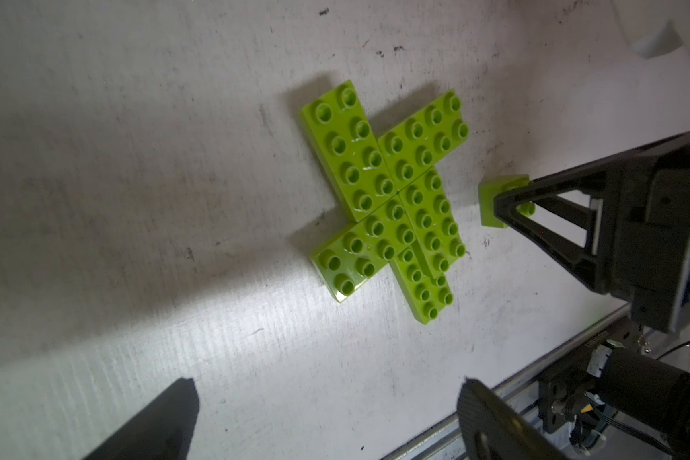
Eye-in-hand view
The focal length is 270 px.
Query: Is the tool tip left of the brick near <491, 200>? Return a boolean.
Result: true
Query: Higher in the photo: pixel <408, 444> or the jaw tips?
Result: the jaw tips
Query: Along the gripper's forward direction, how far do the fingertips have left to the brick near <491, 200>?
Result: approx. 13.0 cm
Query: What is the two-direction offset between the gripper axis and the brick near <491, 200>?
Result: 12.2 cm to the right, then 2.2 cm up
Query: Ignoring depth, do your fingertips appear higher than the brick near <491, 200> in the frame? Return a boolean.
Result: false
